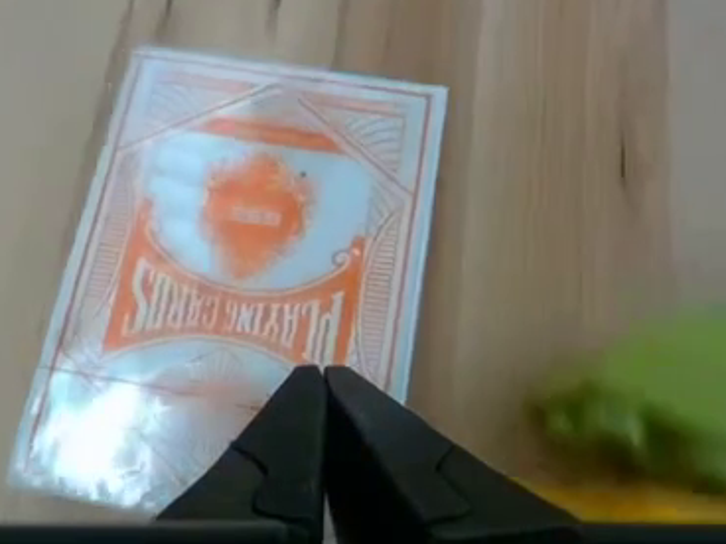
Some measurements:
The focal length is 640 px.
depth from camera for the orange-backed card pack near column 249, row 300
Measure in inches. Tell me briefly.
Depth: 5.2 in.
depth of the surface at column 486, row 332
Measure in inches. Tell me briefly.
About 5.3 in.
What is the depth value of the surface at column 294, row 316? Measure in inches. Tell me briefly.
Depth: 5.2 in.
How far is the surface at column 462, row 464 from me, looking through this camera? Measure in inches. Tell me briefly.
2.8 in or so.
